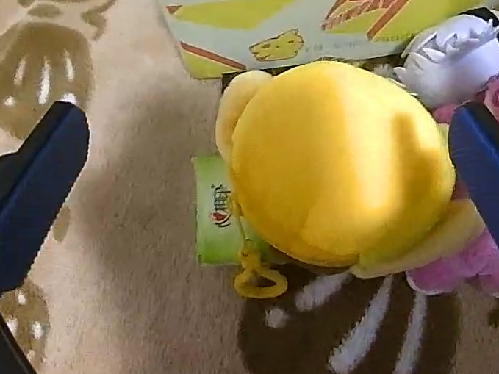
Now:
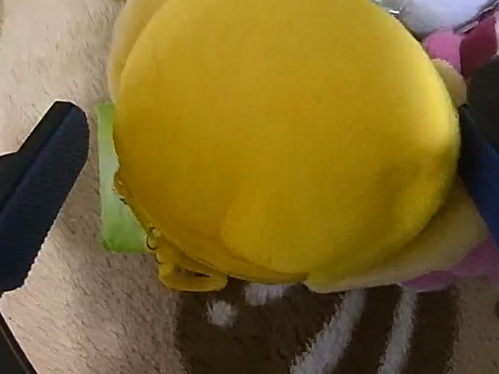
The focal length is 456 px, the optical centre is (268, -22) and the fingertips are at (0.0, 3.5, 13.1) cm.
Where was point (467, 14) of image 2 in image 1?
[466, 93]
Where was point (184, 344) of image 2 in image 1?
[244, 343]
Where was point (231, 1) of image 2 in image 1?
[308, 87]
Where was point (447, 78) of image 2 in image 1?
[445, 135]
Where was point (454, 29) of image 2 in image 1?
[457, 103]
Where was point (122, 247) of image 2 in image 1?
[213, 260]
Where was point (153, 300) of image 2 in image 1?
[223, 307]
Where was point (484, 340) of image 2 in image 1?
[480, 343]
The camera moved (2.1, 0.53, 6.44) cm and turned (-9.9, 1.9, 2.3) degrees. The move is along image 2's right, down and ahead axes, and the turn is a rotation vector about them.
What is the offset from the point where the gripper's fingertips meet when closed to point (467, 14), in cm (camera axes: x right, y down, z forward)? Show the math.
Same point in image 1: (466, 93)
Lens distortion: too large to triangulate
Estimated depth: about 13.0 cm
Right of the camera: about 6.1 cm
Down from the camera: about 1.1 cm
From the fingertips = (right, down, depth) - fingertips = (6.1, 1.1, 13.0) - (0.0, 3.5, 13.1) = (6.1, -2.4, -0.1) cm
Would closing now pinch that exact spot? no
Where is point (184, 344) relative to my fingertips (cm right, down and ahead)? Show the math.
Same point in image 1: (244, 343)
Lens distortion: significant, but it mostly cancels in the depth
With the camera's turn undone = (244, 343) rotated by (9.9, -1.9, -2.3) degrees = (244, 230)
Shift in y = 230 - 344 = -114 px
Pixels from centre = 230 - (-22) = 252 px
Depth = (focal length * move down - pixels from centre * move ahead) / shift = (456 * 0.53 - 252 * 6.44) / (-114) = (241.68 - 1622.88) / (-114) = -1381.2 / (-114) = 12.1 cm
Right of the camera: about -3.0 cm
Down from the camera: about 13.0 cm
From the fingertips = (right, down, depth) - fingertips = (-3.0, 13.0, 12.1) - (0.0, 3.5, 13.1) = (-3.0, 9.5, -1.0) cm
Would closing now pinch that exact spot? no
